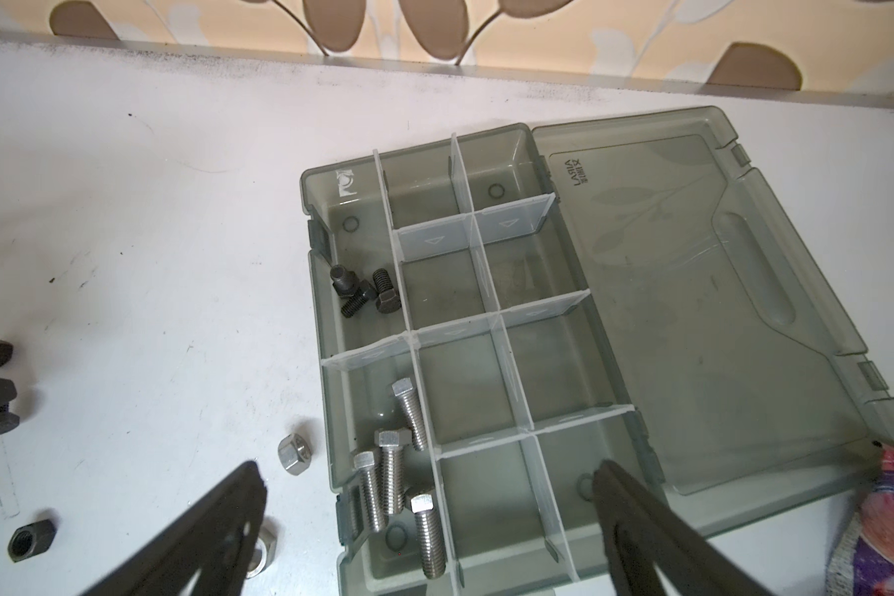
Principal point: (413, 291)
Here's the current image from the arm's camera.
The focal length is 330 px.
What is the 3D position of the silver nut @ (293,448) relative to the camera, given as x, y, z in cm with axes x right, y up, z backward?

(-9.7, -10.5, -23.7)

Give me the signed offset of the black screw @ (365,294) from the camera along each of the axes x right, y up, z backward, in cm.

(-5.2, -0.4, -27.7)

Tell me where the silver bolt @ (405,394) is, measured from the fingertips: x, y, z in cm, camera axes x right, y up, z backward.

(-1.6, -2.1, -15.1)

